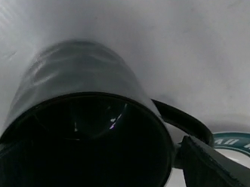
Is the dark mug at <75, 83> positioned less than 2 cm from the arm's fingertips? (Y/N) N
